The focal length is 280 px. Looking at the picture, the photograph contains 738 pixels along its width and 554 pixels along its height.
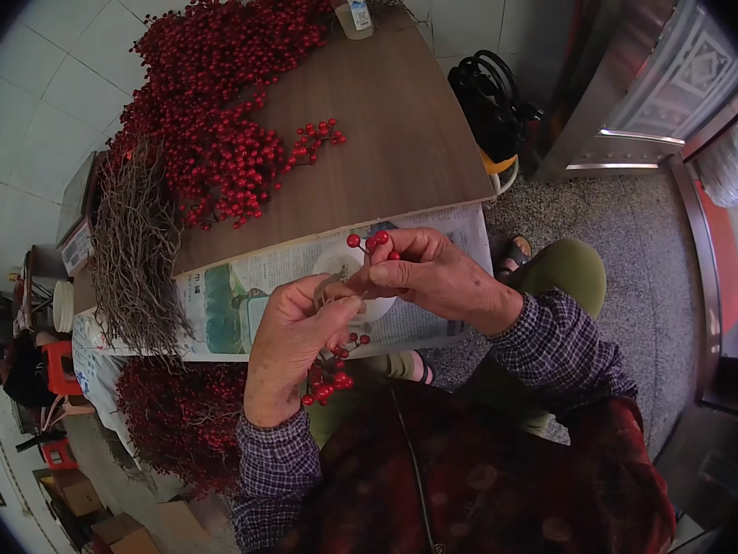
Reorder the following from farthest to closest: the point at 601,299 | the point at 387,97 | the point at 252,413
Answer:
the point at 387,97 → the point at 601,299 → the point at 252,413

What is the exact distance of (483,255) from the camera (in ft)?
1.14

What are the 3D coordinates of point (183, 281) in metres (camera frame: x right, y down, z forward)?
(-0.345, 0.008, 0.446)

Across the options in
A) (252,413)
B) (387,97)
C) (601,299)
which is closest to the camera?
(252,413)

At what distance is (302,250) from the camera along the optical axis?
401mm

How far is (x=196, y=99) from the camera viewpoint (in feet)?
1.31

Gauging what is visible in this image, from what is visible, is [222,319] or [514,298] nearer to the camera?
[514,298]

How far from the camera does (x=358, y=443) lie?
13.33 inches

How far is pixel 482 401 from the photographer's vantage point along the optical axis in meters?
0.37

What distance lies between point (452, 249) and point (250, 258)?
0.31m

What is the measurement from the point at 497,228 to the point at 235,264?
74.8cm

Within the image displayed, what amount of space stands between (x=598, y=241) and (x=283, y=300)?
1.01m

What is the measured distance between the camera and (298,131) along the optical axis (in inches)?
15.01

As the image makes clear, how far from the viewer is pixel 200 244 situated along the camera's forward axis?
43.1 centimetres

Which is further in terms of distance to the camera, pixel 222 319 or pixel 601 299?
pixel 222 319

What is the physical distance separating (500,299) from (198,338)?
46.3cm

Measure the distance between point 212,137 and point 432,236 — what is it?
0.43 m

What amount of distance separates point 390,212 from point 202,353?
1.286 ft

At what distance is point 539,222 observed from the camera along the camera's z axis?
787mm

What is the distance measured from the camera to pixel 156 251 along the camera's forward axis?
410 mm

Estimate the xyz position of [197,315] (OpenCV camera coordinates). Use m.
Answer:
(-0.301, 0.066, 0.432)

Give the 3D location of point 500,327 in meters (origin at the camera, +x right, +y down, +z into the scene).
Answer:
(0.128, 0.049, 0.253)
